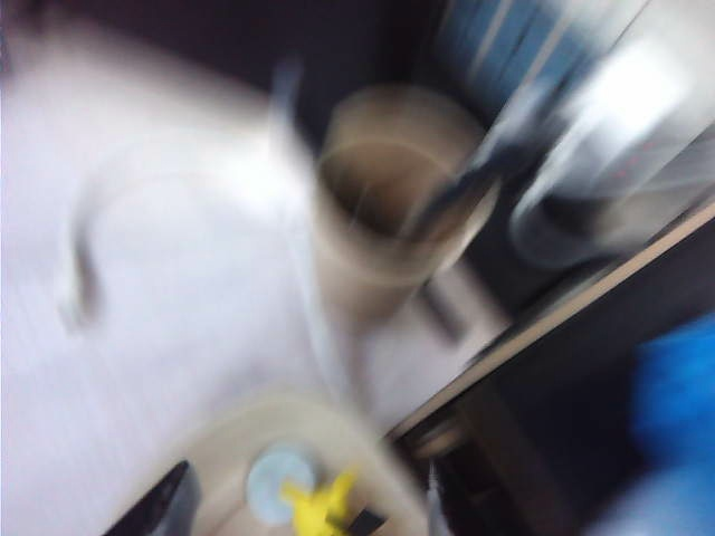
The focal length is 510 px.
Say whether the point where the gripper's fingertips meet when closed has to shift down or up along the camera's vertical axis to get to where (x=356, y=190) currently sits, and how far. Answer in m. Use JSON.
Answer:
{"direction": "up", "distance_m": 0.072}

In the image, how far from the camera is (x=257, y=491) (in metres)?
0.240

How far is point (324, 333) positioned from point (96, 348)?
0.116m

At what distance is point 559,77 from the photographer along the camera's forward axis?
31.9 cm

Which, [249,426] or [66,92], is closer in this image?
[249,426]

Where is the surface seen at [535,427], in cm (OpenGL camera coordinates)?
(5.6, -5.2, -16.5)

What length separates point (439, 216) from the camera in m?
0.226

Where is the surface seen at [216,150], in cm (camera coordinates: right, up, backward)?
(-9.3, 7.4, -32.2)

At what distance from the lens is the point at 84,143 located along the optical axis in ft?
1.001

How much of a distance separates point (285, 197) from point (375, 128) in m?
0.107

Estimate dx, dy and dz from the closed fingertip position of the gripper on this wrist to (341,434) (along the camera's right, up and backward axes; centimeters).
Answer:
(-0.1, -3.7, -12.8)

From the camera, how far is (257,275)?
291 mm

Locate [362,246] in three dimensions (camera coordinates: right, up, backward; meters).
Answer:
(-0.001, 0.008, -0.209)

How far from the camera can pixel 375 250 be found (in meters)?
0.210

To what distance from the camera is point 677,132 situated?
11.33 inches

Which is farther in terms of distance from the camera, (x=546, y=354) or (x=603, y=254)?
(x=603, y=254)

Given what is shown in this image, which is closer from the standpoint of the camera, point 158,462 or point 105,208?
point 158,462

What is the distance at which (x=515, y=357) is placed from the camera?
0.560ft

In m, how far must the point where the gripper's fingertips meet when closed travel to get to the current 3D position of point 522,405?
0.094

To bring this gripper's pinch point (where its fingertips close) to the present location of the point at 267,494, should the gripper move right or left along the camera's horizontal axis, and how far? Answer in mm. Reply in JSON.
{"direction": "left", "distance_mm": 36}

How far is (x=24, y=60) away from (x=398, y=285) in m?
0.287

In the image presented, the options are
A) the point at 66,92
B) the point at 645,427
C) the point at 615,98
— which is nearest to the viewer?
the point at 645,427

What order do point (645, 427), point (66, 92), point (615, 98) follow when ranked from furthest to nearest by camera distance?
1. point (66, 92)
2. point (615, 98)
3. point (645, 427)

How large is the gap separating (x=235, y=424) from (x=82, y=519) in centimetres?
8.6

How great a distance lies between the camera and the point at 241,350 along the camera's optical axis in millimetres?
271

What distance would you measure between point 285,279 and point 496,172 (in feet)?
0.452

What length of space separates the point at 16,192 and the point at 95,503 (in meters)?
0.173
